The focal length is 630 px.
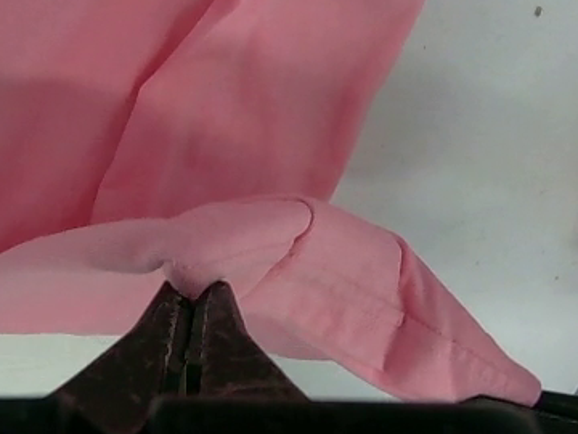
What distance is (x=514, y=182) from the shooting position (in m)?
0.444

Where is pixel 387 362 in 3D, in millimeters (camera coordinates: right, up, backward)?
(33, -50, -219)

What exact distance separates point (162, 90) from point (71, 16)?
0.045m

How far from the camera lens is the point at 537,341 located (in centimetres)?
60.9

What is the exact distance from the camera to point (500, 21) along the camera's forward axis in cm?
35.5

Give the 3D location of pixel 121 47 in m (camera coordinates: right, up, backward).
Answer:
(-0.063, 0.064, -0.232)

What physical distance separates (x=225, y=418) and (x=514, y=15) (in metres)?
0.368

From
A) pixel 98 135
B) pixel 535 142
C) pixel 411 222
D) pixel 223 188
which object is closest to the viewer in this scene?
pixel 98 135

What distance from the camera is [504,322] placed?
54.8 centimetres

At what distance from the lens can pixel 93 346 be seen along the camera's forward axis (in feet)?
0.990

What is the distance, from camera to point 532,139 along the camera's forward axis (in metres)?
0.430

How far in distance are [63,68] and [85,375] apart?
166 mm

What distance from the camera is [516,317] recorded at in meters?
0.555

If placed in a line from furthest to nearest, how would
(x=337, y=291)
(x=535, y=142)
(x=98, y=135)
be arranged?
1. (x=535, y=142)
2. (x=98, y=135)
3. (x=337, y=291)

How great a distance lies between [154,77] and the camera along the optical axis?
0.794 feet

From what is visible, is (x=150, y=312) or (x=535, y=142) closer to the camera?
(x=150, y=312)

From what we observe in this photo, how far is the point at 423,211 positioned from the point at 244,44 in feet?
0.614

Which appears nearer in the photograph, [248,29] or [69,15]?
[69,15]

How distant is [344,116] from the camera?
0.310m

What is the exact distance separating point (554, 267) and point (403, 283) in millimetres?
384

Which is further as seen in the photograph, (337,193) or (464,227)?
(464,227)

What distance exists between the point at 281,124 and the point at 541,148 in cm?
22.9

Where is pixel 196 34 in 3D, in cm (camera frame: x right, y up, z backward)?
(-3.6, 7.1, -24.3)
